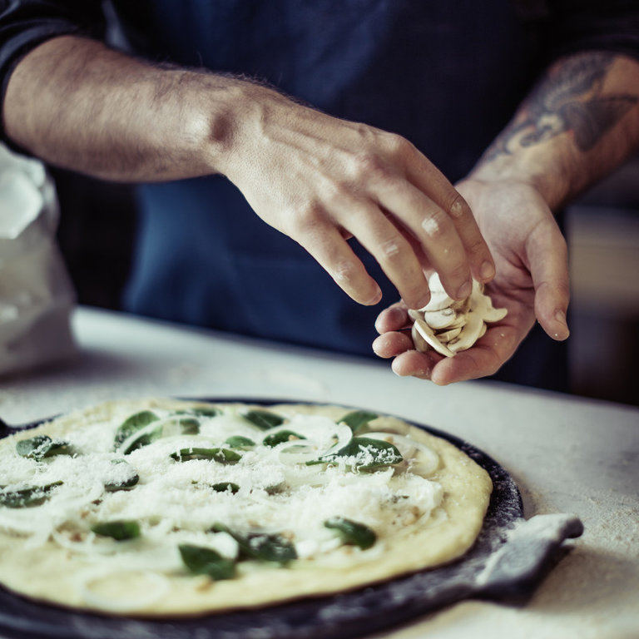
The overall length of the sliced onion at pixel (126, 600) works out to 5.5 cm.
